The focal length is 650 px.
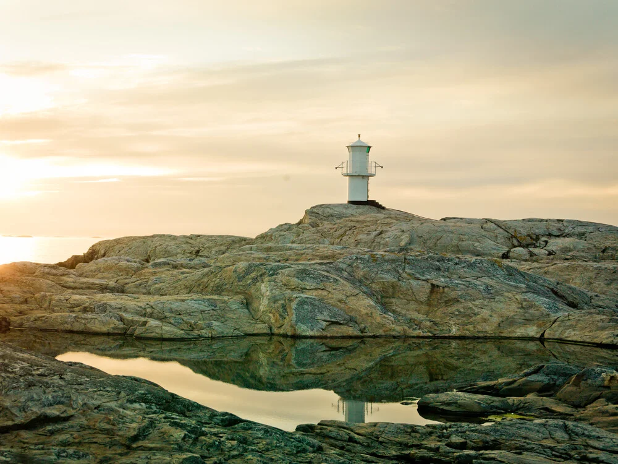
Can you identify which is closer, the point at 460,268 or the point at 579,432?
the point at 579,432

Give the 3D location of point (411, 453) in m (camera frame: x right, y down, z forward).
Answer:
(1.35, 2.91, 8.62)

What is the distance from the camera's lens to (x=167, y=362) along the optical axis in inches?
625

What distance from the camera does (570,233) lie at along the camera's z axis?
3944cm

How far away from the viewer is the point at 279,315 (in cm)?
2106

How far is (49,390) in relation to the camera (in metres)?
8.02

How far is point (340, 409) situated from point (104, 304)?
11900 millimetres

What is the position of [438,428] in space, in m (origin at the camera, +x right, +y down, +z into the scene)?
(1.91, 2.89, 9.63)

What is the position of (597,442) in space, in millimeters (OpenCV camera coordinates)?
(3955, 2879, 8977)

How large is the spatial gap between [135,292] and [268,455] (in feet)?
59.4

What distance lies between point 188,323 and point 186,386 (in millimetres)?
7404

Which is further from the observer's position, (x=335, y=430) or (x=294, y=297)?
(x=294, y=297)

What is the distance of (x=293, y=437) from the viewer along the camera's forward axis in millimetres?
8344

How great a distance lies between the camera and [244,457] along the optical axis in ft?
24.5

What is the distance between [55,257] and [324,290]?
5210cm

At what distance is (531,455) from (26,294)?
19.0m

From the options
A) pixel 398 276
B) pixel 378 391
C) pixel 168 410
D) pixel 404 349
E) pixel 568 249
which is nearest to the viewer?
pixel 168 410

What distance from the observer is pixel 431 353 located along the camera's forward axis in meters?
18.1

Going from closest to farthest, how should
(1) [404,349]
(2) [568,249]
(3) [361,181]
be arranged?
(1) [404,349]
(2) [568,249]
(3) [361,181]

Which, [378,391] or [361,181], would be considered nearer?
[378,391]

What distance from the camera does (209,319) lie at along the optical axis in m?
20.8

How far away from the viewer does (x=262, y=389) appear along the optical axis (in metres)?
13.3

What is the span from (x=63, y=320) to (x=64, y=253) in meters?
62.9
